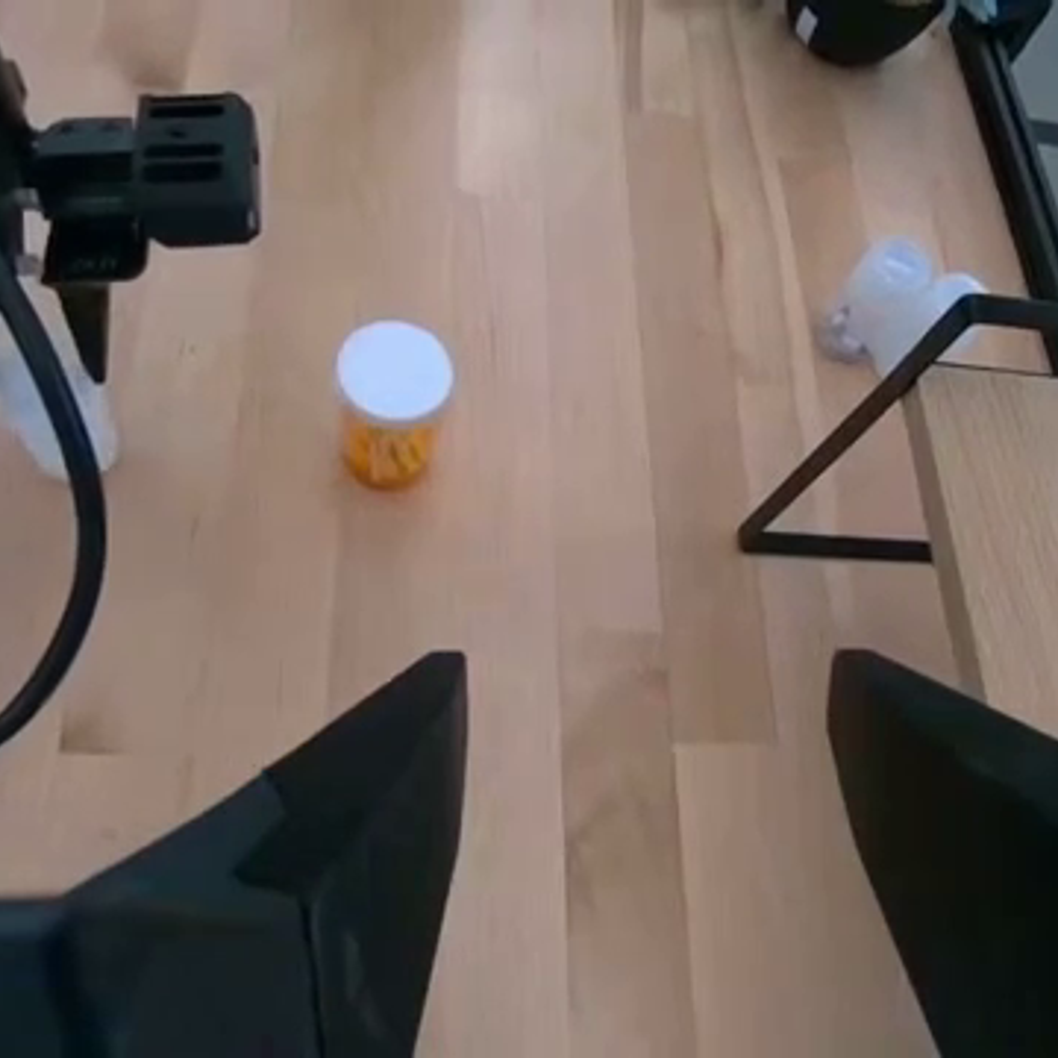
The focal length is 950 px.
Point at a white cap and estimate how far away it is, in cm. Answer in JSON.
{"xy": [395, 377], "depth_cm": 36.6}
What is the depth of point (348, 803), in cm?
6.8
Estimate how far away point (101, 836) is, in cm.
33.8
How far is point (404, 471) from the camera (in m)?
0.407
